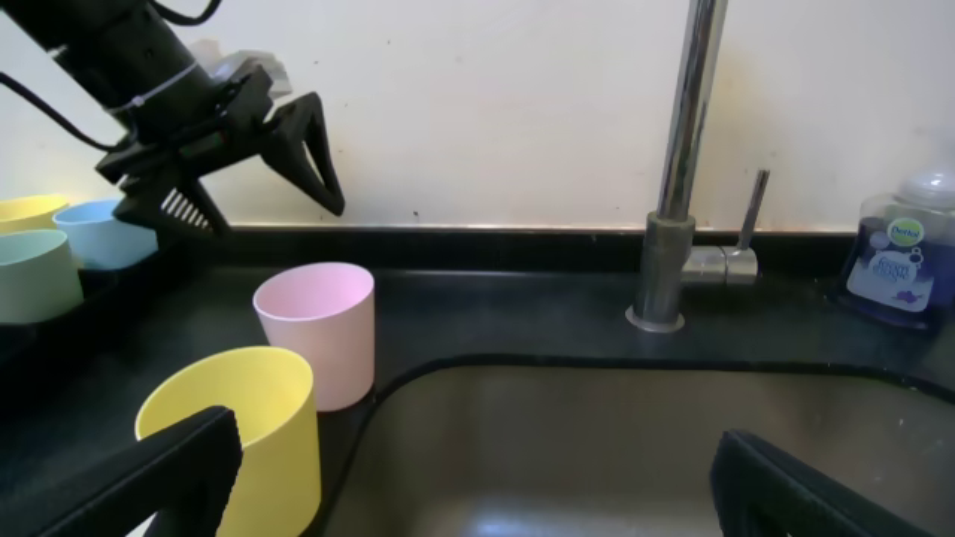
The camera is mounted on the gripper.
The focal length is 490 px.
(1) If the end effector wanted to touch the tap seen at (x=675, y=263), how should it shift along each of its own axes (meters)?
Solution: right 0.151; down 0.098; forward 0.274
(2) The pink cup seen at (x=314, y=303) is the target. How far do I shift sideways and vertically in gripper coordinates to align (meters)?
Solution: left 0.121; down 0.110
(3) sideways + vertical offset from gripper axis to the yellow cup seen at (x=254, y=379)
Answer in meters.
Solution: left 0.126; down 0.104
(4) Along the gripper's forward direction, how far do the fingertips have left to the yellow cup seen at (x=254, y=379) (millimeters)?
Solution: 139
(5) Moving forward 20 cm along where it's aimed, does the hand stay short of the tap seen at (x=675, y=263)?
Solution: yes
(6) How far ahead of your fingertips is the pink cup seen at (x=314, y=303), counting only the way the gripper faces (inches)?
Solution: 9.0
